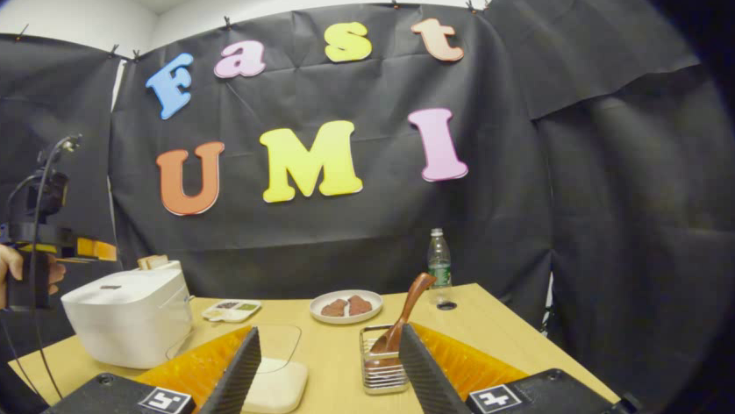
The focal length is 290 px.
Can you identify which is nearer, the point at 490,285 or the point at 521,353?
the point at 521,353

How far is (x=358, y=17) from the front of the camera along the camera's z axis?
103.6cm

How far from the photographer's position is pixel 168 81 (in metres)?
0.951

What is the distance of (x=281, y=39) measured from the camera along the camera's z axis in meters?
1.005

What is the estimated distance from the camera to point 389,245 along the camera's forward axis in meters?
0.975

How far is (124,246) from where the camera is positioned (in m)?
0.880

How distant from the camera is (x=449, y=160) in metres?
0.987

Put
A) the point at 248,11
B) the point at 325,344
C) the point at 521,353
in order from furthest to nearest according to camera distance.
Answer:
the point at 248,11 → the point at 325,344 → the point at 521,353

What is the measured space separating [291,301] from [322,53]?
109.5cm

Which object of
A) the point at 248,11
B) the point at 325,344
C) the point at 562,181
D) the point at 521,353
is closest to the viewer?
the point at 521,353

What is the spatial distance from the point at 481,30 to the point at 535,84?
16.16 inches

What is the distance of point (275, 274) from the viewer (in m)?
0.955

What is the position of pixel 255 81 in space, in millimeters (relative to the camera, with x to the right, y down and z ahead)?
(-436, -596, 996)

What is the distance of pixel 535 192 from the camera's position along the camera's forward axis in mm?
988

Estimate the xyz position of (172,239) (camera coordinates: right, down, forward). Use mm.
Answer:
(-768, 143, 929)

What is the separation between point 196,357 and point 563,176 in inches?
45.82

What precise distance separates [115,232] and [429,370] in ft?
4.433

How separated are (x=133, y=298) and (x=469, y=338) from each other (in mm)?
641

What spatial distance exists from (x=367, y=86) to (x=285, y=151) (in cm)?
43.5

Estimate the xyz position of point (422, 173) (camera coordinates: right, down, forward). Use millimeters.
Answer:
(196, -135, 991)

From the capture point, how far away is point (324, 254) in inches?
38.08

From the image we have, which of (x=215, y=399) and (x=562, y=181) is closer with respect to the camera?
(x=215, y=399)

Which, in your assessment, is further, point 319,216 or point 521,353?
point 319,216
